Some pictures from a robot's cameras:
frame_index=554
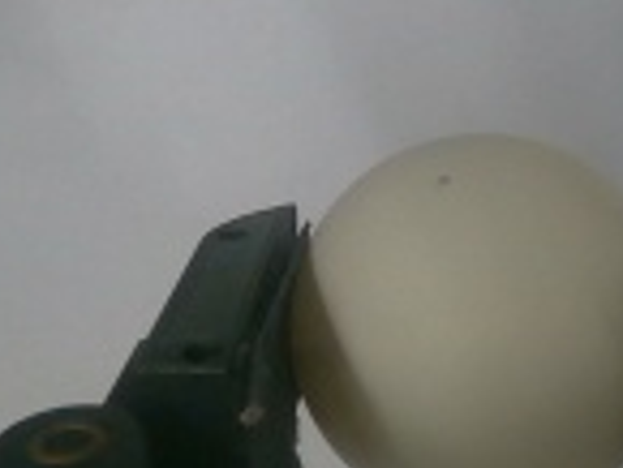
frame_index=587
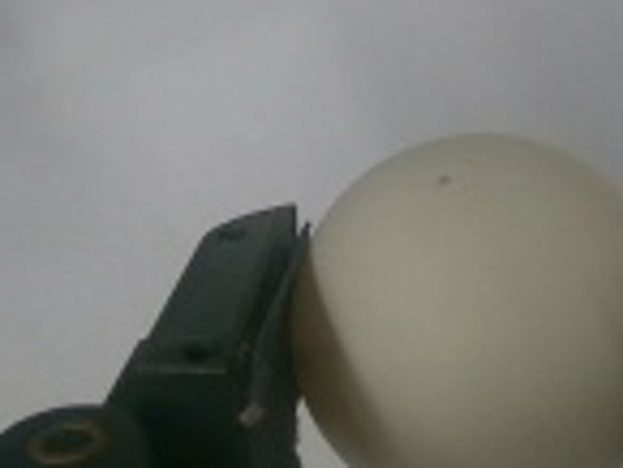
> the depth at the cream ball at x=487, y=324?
approx. 0.072 m
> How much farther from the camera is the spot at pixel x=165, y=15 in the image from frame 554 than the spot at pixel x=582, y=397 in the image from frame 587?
0.186 m
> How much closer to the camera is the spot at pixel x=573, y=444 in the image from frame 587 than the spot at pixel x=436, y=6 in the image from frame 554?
0.180 m
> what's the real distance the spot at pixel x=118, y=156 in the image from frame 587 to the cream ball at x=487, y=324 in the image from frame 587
approx. 0.206 m
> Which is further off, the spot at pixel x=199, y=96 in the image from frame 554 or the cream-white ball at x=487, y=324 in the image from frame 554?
the spot at pixel x=199, y=96 in the image from frame 554
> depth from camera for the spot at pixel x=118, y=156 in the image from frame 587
approx. 0.265 m
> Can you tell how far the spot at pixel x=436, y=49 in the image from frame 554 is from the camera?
approx. 0.251 m
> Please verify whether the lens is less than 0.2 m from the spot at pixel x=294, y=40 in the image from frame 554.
no
